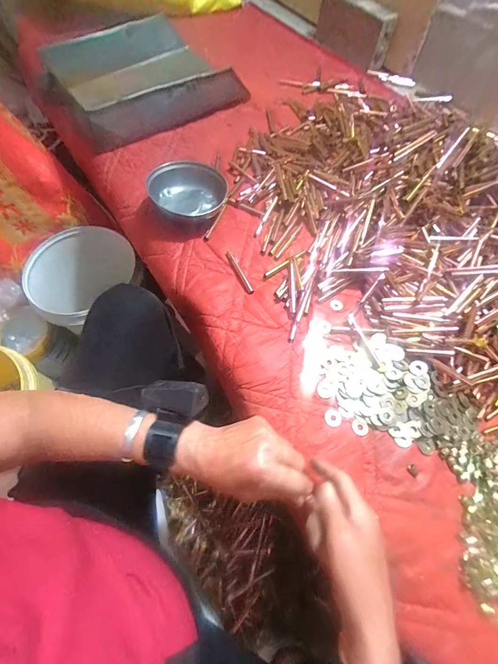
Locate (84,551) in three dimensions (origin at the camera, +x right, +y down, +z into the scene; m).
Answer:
(-0.155, 0.207, 0.283)

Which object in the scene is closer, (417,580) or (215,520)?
(417,580)

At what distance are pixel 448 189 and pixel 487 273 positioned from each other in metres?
0.196

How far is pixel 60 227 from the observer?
2.571ft

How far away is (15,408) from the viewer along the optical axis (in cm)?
30.1

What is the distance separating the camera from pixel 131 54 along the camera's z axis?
2.571ft

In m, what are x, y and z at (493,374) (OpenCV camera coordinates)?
(0.347, 0.061, 0.426)

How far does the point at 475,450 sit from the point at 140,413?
431 mm

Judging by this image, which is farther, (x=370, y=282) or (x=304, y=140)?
(x=304, y=140)

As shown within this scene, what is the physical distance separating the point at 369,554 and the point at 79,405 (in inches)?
12.71

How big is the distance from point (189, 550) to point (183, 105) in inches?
37.23

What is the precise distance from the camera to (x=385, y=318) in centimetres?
47.6

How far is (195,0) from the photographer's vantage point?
33.09 inches

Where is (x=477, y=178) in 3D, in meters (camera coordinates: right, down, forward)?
(0.426, -0.287, 0.560)

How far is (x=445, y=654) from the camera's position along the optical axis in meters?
0.310

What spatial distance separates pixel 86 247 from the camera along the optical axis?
824mm

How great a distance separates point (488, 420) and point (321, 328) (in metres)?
0.264

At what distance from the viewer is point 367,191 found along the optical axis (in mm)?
560

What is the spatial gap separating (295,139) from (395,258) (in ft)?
1.209

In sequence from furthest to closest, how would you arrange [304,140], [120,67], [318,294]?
[120,67]
[304,140]
[318,294]

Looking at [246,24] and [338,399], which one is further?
[246,24]

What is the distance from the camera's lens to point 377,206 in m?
0.548

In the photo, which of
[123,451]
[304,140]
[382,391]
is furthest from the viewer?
[304,140]
